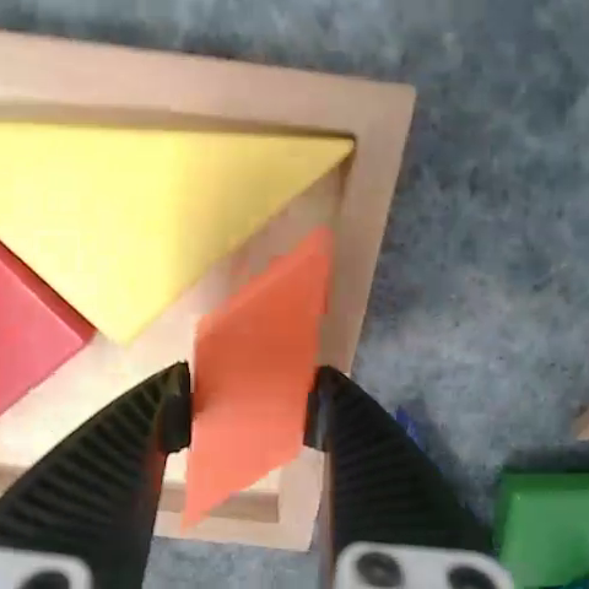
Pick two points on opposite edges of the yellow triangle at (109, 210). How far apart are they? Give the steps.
Real span ≈ 4.8 cm
Endpoints: (104, 335), (113, 126)
Apparent span = √((113 − 104)² + (335 − 126)²) = 209 px
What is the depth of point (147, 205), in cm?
11.7
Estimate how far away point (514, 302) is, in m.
0.132
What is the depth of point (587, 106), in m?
0.114
